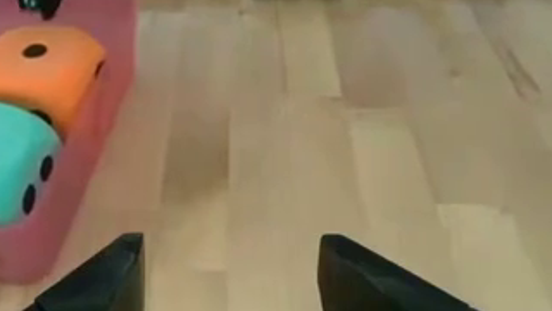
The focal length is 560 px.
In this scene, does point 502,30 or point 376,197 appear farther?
point 502,30

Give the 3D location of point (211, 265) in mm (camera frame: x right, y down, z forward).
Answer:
(-42, 70, 353)

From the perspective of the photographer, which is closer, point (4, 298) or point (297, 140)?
point (4, 298)

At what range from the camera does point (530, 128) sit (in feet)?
1.502

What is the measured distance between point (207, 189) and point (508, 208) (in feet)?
0.658

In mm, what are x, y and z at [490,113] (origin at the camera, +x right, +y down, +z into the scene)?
(163, -33, 468)

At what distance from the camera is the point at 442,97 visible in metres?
0.477

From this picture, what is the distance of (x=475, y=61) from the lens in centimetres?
51.2

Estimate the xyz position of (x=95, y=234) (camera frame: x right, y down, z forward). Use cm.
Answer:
(-12.1, 5.3, 36.1)

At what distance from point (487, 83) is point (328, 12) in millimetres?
156

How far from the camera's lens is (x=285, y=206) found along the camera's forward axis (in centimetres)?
38.9

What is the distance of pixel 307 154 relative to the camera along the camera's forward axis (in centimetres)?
42.4

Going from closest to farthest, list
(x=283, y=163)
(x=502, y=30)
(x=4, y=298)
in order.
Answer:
(x=4, y=298) < (x=283, y=163) < (x=502, y=30)

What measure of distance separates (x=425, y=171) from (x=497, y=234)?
6.2 centimetres

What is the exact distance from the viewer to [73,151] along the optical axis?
33.6cm

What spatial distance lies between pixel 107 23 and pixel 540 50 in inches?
14.55

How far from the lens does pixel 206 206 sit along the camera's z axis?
1.263 ft

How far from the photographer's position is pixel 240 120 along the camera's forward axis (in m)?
0.445

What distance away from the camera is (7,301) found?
0.319m

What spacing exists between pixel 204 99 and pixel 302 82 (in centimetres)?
8.4

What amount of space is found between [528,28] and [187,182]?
35.0 cm

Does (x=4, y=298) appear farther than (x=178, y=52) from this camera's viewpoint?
No

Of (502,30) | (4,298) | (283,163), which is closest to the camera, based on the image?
(4,298)
